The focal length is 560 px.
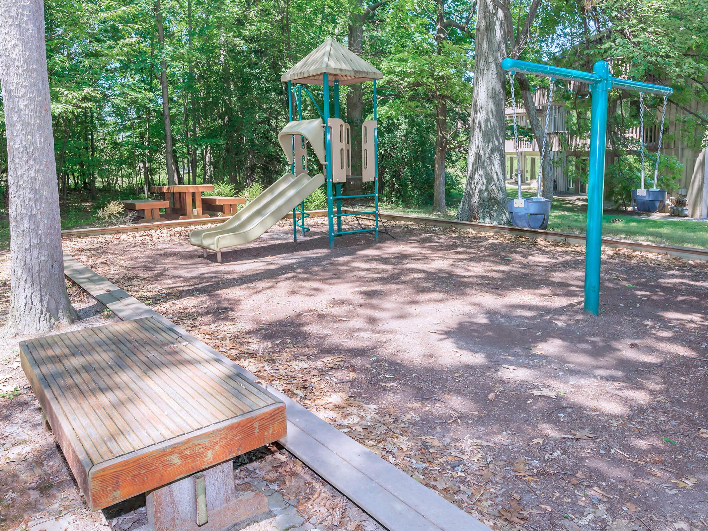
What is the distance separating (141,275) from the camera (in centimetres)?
758

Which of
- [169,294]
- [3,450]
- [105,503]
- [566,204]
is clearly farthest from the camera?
[566,204]

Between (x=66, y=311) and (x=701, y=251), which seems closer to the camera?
(x=66, y=311)

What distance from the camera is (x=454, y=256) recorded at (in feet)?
29.3

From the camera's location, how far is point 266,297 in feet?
21.2

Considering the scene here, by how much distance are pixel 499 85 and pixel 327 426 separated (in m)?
10.5

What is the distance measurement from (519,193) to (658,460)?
372 cm

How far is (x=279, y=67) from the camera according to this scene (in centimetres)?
1834

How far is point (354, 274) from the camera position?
766 centimetres

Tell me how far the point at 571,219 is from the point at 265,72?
1064 cm

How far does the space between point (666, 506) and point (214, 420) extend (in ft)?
6.70

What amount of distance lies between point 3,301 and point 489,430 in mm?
5554

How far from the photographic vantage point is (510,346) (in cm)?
469

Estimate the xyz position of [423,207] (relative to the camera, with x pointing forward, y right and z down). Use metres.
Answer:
(19.78, 2.46, -2.05)

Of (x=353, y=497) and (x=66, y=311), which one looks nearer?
(x=353, y=497)

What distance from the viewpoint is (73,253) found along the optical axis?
9272 millimetres

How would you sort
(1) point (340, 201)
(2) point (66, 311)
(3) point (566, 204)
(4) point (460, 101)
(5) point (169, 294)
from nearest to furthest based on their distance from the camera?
(2) point (66, 311)
(5) point (169, 294)
(1) point (340, 201)
(4) point (460, 101)
(3) point (566, 204)

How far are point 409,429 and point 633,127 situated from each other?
2173 centimetres

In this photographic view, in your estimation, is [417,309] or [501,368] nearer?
[501,368]

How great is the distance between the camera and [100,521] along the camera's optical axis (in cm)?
247

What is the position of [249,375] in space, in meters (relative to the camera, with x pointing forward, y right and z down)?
(3.39, -0.64, 0.67)

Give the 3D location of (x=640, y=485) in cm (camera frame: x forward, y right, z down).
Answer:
(270, 138, 106)

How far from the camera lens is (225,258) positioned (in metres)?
9.00
